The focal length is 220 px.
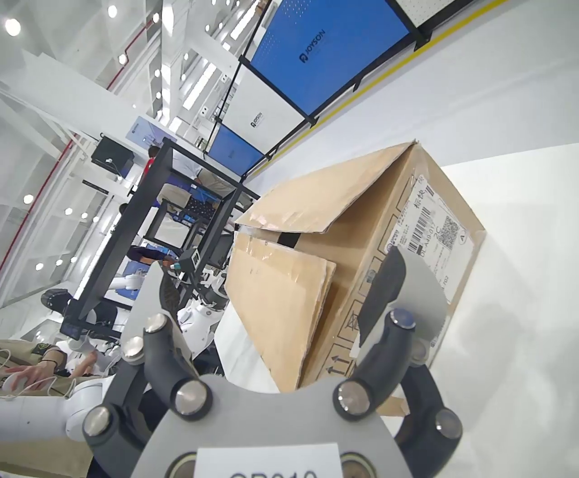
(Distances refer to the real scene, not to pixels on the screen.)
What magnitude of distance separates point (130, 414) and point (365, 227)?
0.571 ft

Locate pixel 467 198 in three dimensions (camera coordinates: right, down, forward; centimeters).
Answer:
(23.8, -5.2, 27.2)

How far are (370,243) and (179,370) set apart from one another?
0.483ft

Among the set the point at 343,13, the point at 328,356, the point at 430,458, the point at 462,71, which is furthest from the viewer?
the point at 343,13

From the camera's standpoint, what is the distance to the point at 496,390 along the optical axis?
0.585ft

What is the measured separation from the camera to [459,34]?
1.354 meters

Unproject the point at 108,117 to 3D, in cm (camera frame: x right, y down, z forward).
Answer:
(-245.4, -167.9, 285.3)

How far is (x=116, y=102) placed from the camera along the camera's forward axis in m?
2.865

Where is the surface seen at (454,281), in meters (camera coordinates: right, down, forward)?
(0.180, 0.046, 0.225)

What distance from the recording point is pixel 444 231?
206mm

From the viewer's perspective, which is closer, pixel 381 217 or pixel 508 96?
pixel 381 217

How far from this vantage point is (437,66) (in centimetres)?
143.6

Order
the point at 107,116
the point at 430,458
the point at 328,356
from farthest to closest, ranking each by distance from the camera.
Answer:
the point at 107,116, the point at 328,356, the point at 430,458

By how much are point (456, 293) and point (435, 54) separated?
213.6 cm

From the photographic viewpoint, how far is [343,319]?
164mm

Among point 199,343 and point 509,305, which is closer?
point 509,305

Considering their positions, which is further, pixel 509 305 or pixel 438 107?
pixel 438 107

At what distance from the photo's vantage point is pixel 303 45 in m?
2.043

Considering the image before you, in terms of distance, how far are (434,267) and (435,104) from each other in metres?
1.616

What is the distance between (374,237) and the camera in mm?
169

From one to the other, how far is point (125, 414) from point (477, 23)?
2.336 m

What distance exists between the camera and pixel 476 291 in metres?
0.224

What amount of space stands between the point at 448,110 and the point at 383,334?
165.1cm
